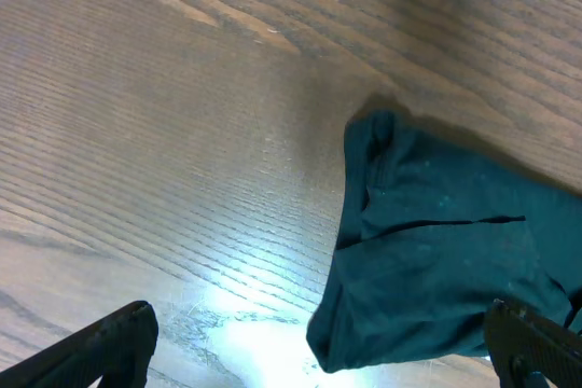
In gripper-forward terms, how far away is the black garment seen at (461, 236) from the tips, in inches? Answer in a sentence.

Along the tool axis, the black garment seen at (461, 236) sits beyond the tool tip by 5.5 inches.

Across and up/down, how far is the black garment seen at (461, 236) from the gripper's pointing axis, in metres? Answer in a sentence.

The alignment correction needed for the black garment seen at (461, 236) in the gripper frame is 0.099 metres right and 0.063 metres down.

